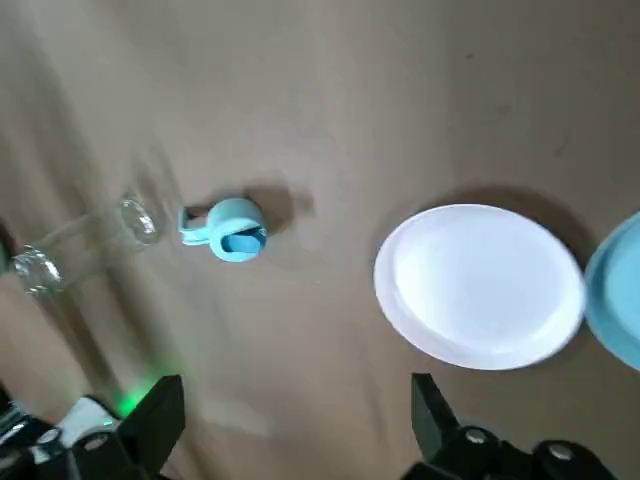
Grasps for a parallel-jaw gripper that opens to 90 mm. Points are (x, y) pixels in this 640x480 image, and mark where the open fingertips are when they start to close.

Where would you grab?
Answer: [[207, 209], [271, 250]]

